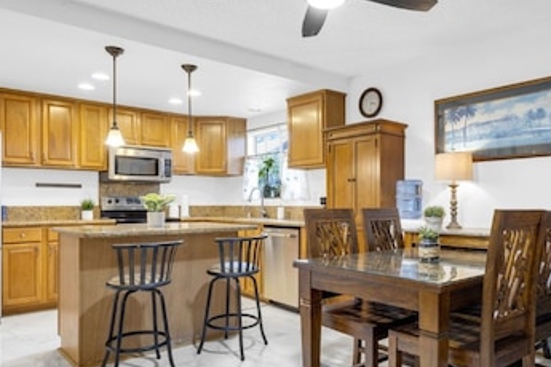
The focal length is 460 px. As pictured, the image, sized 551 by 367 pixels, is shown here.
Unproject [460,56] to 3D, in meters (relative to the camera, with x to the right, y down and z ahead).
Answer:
(1.55, -1.05, 3.81)

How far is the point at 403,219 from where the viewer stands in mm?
4034

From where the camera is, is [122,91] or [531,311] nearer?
[531,311]

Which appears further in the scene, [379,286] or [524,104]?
[524,104]

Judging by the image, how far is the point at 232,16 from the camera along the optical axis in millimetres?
3348

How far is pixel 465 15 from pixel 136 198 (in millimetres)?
4203

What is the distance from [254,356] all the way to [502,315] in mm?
1847

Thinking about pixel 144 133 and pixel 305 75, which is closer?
pixel 305 75

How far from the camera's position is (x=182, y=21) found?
3.44m

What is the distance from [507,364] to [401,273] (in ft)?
1.92

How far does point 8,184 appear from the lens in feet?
16.7

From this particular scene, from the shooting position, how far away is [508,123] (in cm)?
343

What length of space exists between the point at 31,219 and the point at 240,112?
2.66 metres

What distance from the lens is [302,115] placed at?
4967mm

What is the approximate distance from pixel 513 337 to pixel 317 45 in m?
2.75

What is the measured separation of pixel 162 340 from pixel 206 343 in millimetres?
333

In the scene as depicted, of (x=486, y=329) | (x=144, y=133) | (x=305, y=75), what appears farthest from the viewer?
(x=144, y=133)

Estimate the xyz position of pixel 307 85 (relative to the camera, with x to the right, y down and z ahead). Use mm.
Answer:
(330, -953, 4592)

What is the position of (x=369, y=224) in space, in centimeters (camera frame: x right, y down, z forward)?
(63, 27, 301)

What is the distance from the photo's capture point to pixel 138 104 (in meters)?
5.58

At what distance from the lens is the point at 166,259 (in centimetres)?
333

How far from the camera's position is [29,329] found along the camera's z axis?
4.01 m

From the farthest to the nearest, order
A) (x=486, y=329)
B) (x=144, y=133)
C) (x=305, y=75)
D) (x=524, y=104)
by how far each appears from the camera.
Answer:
(x=144, y=133) > (x=305, y=75) > (x=524, y=104) > (x=486, y=329)
